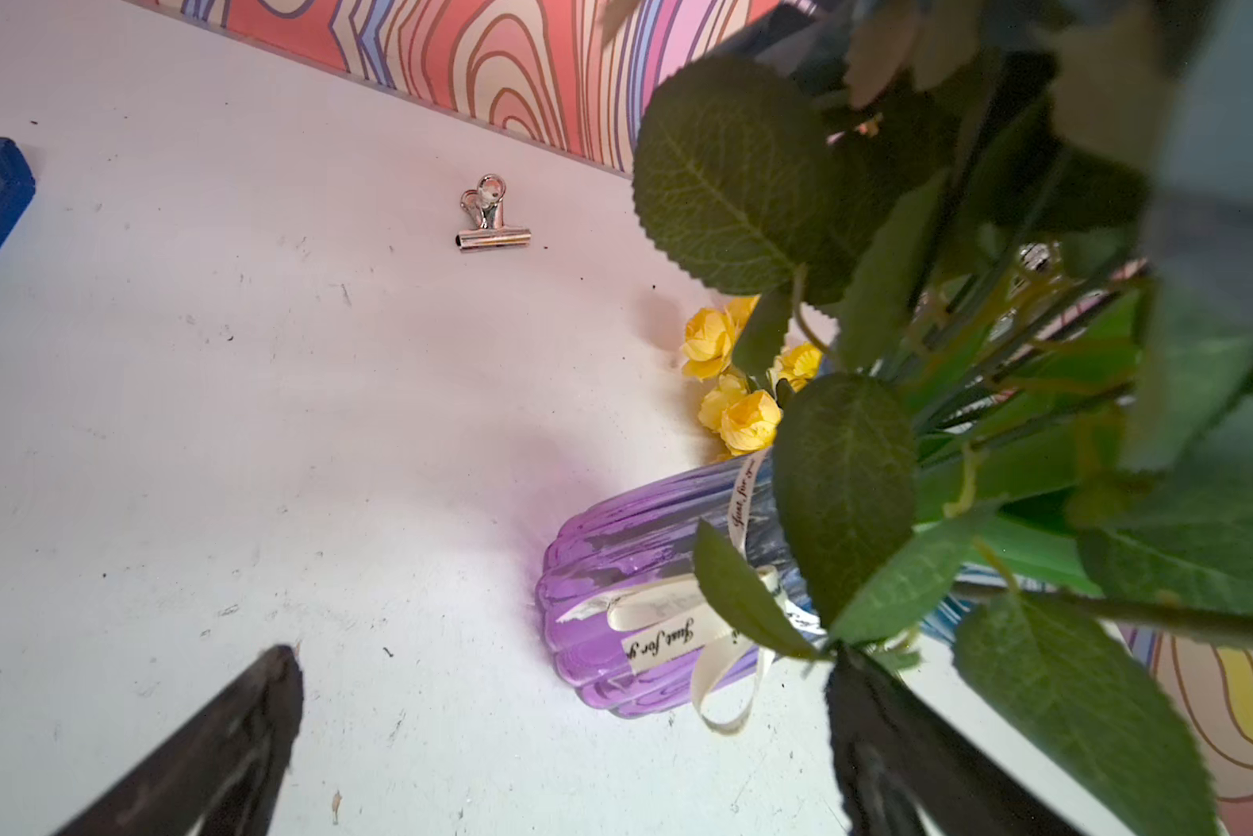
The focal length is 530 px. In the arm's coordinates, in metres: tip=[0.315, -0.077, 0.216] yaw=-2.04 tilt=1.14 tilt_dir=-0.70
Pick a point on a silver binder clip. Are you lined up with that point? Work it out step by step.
Silver binder clip: pixel (478, 202)
Where the gripper would land if it went straight down: (357, 739)
Offset right in the image ≈ 0.020 m
Offset up in the image ≈ 0.342 m
Image right, in the arm's axes = (cos(yaw), sin(yaw)) = (cos(-2.04), sin(-2.04)) = (-0.452, -0.892)
Image up, in the arm's axes = (-sin(yaw), cos(yaw)) = (0.892, -0.452)
Move = offset right * image right + offset up * image up = 0.020 * (-0.452, -0.892) + 0.342 * (0.892, -0.452) = (0.296, -0.172) m
Goal = tip + move = (0.315, -0.077) + (0.296, -0.172) = (0.611, -0.249) m
Length of the move = sqrt(0.296^2 + (-0.172)^2) = 0.342 m
Lined up (within 0.02 m)? 0.342 >= 0.02, so no
